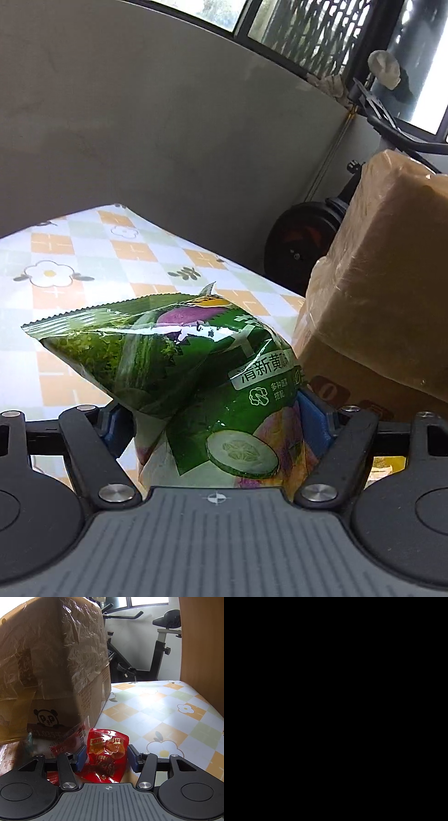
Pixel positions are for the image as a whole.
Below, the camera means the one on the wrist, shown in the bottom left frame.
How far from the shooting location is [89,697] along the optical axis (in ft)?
0.652

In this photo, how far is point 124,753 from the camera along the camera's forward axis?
0.127 metres

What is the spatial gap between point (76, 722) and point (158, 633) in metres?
1.113

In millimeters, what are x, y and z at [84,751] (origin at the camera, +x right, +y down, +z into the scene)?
(-26, 40, 114)

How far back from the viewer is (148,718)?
23.4 centimetres

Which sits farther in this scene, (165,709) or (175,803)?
(165,709)

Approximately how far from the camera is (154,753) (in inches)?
6.40

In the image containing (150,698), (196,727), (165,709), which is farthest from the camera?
(150,698)

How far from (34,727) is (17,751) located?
6.7 centimetres

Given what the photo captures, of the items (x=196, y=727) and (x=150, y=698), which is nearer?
(x=196, y=727)

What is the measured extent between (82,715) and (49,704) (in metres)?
0.047

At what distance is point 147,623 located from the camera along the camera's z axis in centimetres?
94.1

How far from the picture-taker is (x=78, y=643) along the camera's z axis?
14.4 cm

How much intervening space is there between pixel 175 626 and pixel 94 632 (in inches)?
28.21

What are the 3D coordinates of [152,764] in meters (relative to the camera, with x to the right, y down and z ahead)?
(0.027, 0.036, 0.077)

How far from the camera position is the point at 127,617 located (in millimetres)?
985

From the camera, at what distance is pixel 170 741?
0.176m
